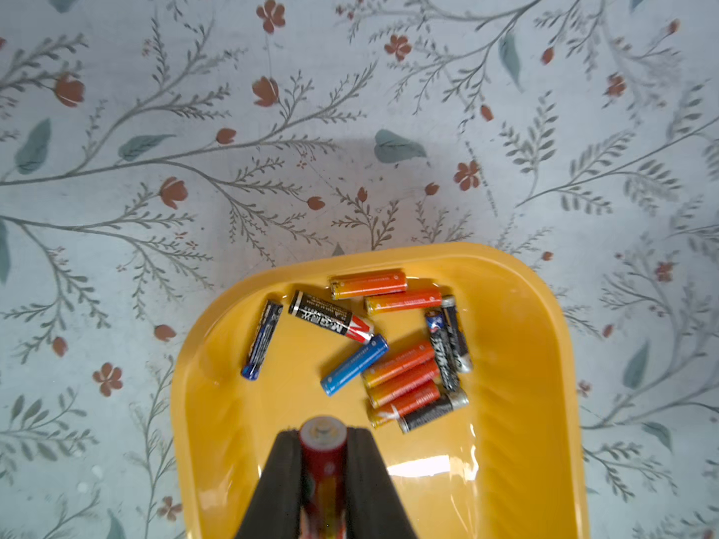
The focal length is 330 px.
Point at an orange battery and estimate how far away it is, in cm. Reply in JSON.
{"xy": [419, 353], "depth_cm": 19.1}
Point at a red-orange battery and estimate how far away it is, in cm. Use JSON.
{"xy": [426, 297], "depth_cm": 18.9}
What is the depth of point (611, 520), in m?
0.21
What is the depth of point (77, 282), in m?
0.19
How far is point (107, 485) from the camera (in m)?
0.19
